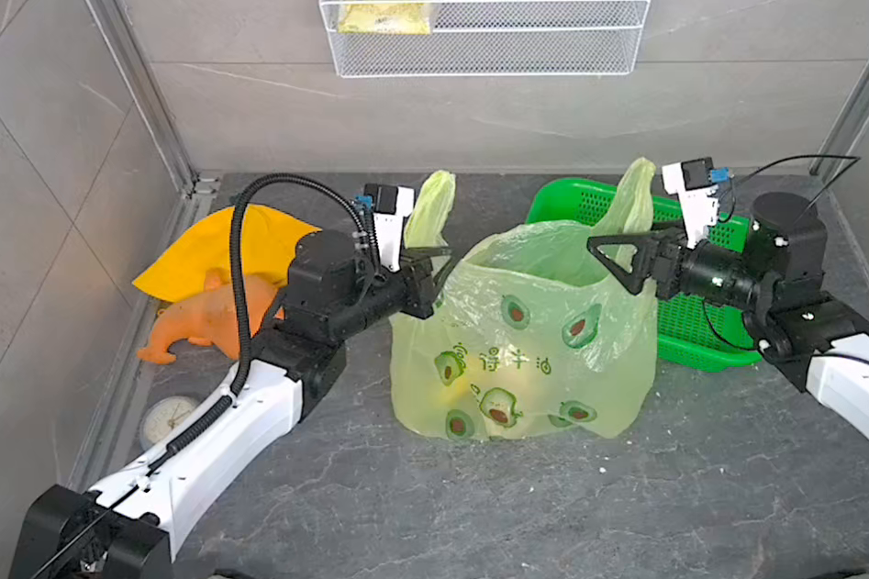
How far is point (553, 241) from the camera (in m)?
0.857
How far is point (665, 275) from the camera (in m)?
0.685
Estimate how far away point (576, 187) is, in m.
1.080
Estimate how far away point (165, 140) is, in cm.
116.6
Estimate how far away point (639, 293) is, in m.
0.701
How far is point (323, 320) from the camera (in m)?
0.630
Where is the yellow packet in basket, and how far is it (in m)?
(389, 8), 0.884 m
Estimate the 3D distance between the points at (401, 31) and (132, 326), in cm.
65.7
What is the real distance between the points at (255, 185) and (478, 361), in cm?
32.9
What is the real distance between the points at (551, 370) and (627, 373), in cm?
8.6
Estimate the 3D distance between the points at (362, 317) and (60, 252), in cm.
50.3
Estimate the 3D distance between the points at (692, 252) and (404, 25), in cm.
46.9
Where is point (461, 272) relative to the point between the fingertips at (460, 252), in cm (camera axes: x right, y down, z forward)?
0.1, 2.4, -0.8
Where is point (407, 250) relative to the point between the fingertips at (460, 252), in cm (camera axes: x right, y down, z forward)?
-5.7, -0.5, -5.5
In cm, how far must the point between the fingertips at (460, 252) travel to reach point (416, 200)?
10.4
